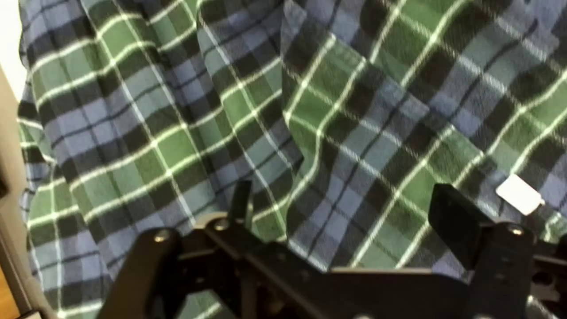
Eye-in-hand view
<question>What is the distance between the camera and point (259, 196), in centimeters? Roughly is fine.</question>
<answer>around 26 cm</answer>
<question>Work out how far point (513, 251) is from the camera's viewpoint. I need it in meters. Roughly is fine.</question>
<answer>around 0.10 m</answer>
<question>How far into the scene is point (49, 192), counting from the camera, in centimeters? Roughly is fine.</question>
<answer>around 28 cm</answer>
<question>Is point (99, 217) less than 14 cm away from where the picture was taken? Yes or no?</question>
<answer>no</answer>
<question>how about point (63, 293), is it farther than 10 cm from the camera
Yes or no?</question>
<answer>yes</answer>
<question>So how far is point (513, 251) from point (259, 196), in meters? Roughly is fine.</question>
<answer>around 0.18 m</answer>
